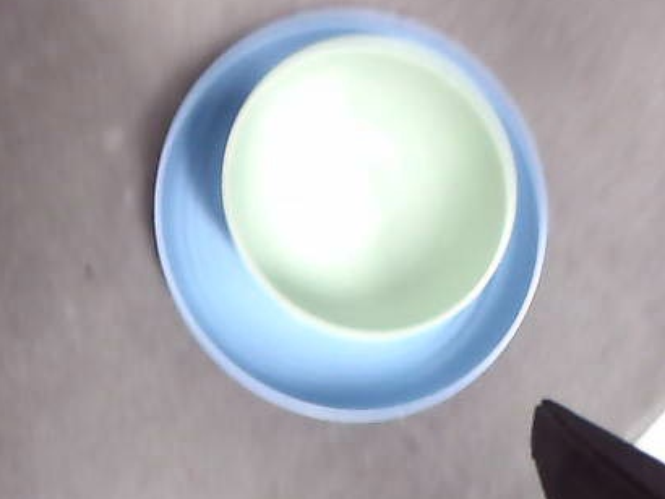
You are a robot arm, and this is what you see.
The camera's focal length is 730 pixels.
The plate at <195, 266> sits on which side of the fingers, left or right?
1: right
2: left
Answer:
2
Verify: TCP axis passes within 3.6 cm of the bowl at <367, 185>.
1: Yes
2: No
Answer:
2
How far does the TCP still need to travel forward to reach the level of the bowl at <367, 185>?
1: 20 cm
2: 39 cm
3: 27 cm
4: 54 cm
Answer:
3
Depth reading at the plate at <195, 266>?
1: 37 cm
2: 69 cm
Answer:
1
